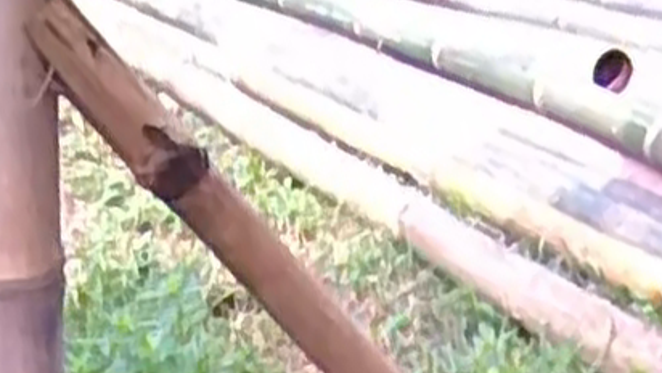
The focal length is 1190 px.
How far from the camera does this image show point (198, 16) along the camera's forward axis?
2.113m

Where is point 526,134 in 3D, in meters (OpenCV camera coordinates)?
(0.262, -0.069, 1.633)

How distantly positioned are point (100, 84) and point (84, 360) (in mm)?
407

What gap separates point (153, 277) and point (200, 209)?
0.657m

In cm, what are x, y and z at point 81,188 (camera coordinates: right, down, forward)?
(-35.2, 0.3, 167.6)

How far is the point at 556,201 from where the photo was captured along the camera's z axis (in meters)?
1.539

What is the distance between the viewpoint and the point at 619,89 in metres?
1.719

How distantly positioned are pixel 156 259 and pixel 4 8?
722mm

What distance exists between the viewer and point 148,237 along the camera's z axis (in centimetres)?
142.3

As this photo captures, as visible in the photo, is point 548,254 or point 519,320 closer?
point 519,320

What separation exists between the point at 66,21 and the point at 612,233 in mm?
978

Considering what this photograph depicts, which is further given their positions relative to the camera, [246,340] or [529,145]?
[529,145]

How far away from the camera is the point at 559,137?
1.619 m

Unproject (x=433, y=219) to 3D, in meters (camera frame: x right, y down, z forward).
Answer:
(0.127, 0.042, 1.497)

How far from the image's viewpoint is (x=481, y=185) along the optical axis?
1571mm

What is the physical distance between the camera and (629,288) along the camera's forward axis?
1373 mm

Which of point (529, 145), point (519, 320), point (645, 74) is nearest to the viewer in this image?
point (519, 320)

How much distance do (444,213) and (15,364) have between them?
884 mm

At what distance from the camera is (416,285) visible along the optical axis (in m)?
1.371

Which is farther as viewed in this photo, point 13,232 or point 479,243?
point 479,243

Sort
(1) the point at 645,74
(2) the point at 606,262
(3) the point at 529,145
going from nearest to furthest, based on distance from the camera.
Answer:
(2) the point at 606,262, (3) the point at 529,145, (1) the point at 645,74

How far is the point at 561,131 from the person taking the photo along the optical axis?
5.317 feet

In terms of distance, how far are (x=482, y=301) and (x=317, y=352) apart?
550 millimetres
